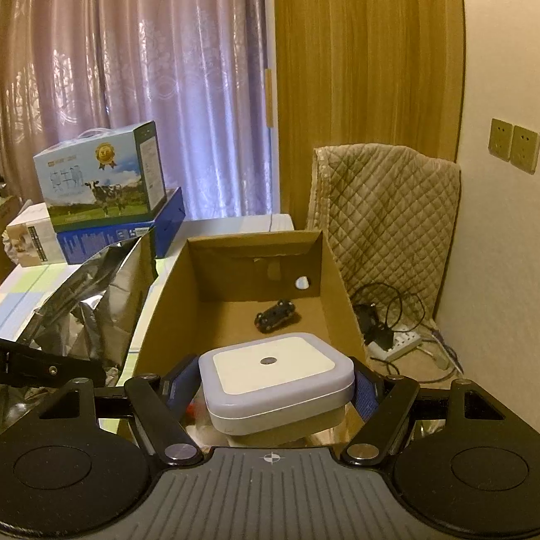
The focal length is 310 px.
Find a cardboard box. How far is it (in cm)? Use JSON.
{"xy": [104, 177], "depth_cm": 55.9}
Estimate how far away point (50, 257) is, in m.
0.680
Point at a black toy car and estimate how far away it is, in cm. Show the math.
Position in the image: (273, 317)
Opposite edges: (256, 327), (293, 304)
Span in pixels = sqrt((293 - 256)**2 + (327 - 304)**2) = 44 px
Actual span ~ 6.8 cm
Depth = focal length * actual span / span in pixels = 310 * 6.8 / 44 = 47.9 cm
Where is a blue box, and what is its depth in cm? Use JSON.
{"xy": [79, 244], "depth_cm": 65.1}
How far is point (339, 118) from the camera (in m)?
0.677
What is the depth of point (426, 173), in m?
0.704
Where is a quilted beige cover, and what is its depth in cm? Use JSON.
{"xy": [384, 203], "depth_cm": 74.7}
